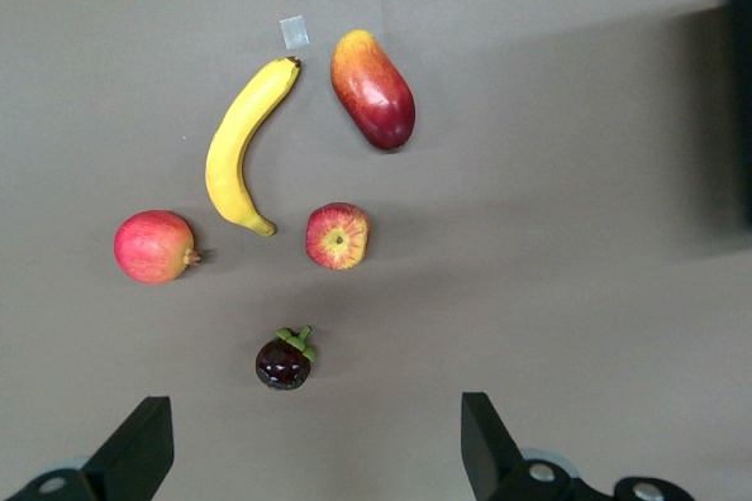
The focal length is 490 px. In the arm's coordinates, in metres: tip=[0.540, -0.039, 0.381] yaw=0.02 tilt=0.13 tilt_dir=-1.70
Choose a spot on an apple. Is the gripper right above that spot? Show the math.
Apple: at (337, 235)
Spot straight below the gripper: (347, 208)
Error right in the image ≈ -0.010 m
Error up in the image ≈ -0.025 m
Image right, in the arm's axes = (cos(yaw), sin(yaw)) = (cos(0.02), sin(0.02)) = (1.000, 0.020)
Image up, in the arm's axes = (-sin(yaw), cos(yaw)) = (-0.020, 1.000)
Move = error right × image right + error up × image up = -0.010 × (1.000, 0.020) + (-0.025) × (-0.020, 1.000) = (-0.009, -0.025) m
Goal = tip + move = (0.540, -0.039) + (-0.009, -0.025) = (0.531, -0.064) m
Length of the move = √((-0.009)² + (-0.025)²) = 0.027 m
Lined up (within 0.02 m)? 0.027 ≥ 0.02, so no
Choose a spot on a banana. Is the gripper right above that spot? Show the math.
Banana: at (243, 147)
Spot straight below the gripper: (347, 208)
Error right in the image ≈ -0.107 m
Error up in the image ≈ 0.062 m
Image right, in the arm's axes = (cos(yaw), sin(yaw)) = (cos(0.02), sin(0.02)) = (1.000, 0.020)
Image up, in the arm's axes = (-sin(yaw), cos(yaw)) = (-0.020, 1.000)
Move = error right × image right + error up × image up = -0.107 × (1.000, 0.020) + 0.062 × (-0.020, 1.000) = (-0.108, 0.060) m
Goal = tip + move = (0.540, -0.039) + (-0.108, 0.060) = (0.432, 0.021) m
Length of the move = √((-0.108)² + 0.060²) = 0.124 m
Lined up (within 0.02 m)? 0.124 ≥ 0.02, so no
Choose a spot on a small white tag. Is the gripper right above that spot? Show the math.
Small white tag: at (296, 32)
Spot straight below the gripper: (347, 208)
Error right in the image ≈ -0.049 m
Error up in the image ≈ 0.178 m
Image right, in the arm's axes = (cos(yaw), sin(yaw)) = (cos(0.02), sin(0.02)) = (1.000, 0.020)
Image up, in the arm's axes = (-sin(yaw), cos(yaw)) = (-0.020, 1.000)
Move = error right × image right + error up × image up = -0.049 × (1.000, 0.020) + 0.178 × (-0.020, 1.000) = (-0.053, 0.177) m
Goal = tip + move = (0.540, -0.039) + (-0.053, 0.177) = (0.487, 0.138) m
Length of the move = √((-0.053)² + 0.177²) = 0.185 m
Lined up (within 0.02 m)? 0.185 ≥ 0.02, so no
